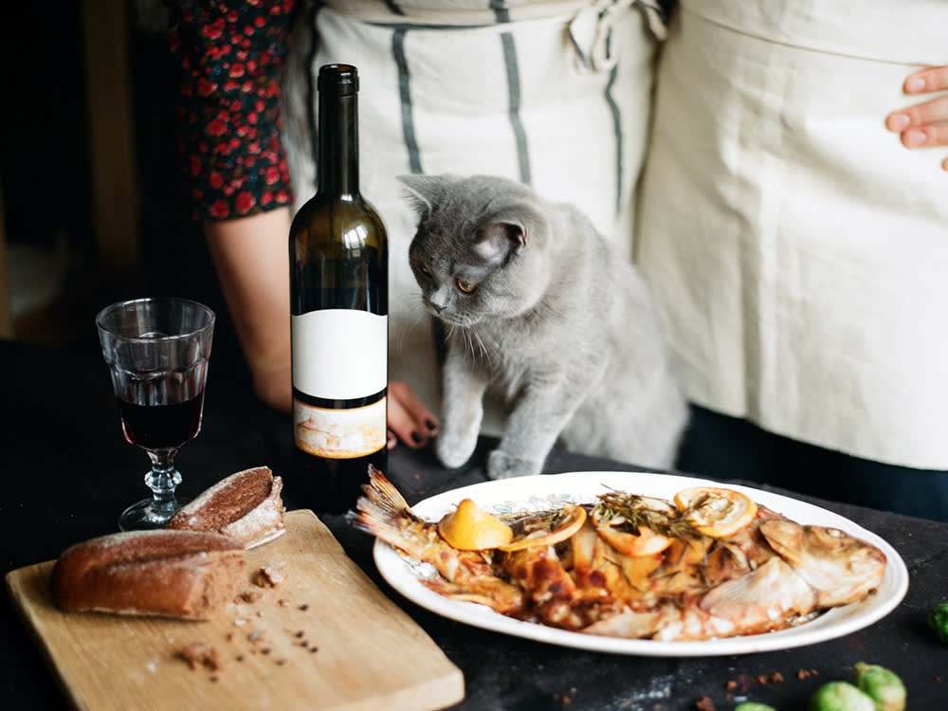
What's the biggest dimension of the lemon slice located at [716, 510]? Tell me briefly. About 5.3 centimetres, I think.
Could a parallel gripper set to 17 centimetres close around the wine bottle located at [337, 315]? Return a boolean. True
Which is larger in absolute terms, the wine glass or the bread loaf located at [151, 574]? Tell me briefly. It'd be the wine glass.
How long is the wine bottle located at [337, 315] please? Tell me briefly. Roughly 31.8 centimetres at its longest.
